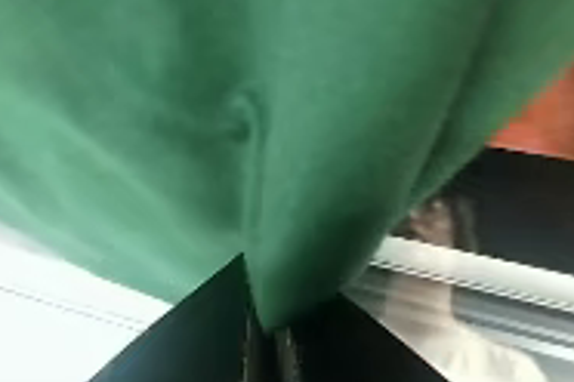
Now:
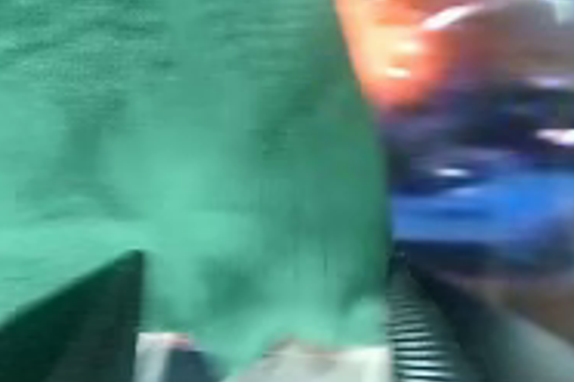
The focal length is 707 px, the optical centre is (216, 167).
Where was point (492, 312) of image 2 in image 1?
on the gripper
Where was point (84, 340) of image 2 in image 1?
on the gripper
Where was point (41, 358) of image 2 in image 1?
on the gripper
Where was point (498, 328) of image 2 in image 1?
on the gripper
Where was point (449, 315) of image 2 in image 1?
on the gripper
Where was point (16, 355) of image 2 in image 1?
on the gripper
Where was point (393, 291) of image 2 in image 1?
on the gripper
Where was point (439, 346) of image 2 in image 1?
on the gripper
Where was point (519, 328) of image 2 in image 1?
on the gripper
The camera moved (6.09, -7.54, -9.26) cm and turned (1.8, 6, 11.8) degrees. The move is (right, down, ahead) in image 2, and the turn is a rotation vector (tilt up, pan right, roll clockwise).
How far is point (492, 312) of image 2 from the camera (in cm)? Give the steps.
Match in image 1: it moves with the camera, so can't triangulate
Depth ≈ 12.7 cm
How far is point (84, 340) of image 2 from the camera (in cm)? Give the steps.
Match in image 1: it moves with the camera, so can't triangulate
Depth ≈ 12.1 cm
